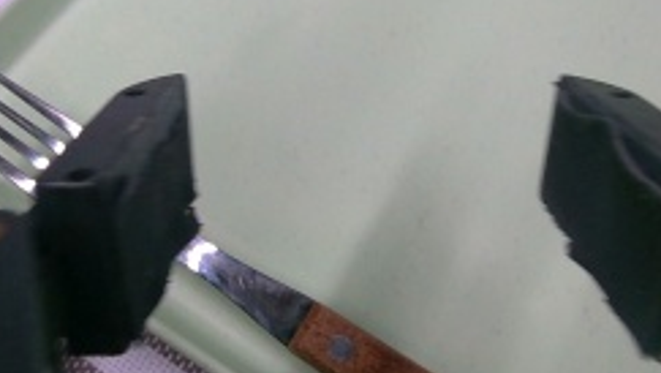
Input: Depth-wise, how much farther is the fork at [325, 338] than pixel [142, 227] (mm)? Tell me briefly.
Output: 62 mm, approximately.
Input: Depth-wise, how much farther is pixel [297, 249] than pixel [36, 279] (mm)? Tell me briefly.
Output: 89 mm, approximately.
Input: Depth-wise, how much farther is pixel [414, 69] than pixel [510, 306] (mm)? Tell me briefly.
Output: 25 mm, approximately.
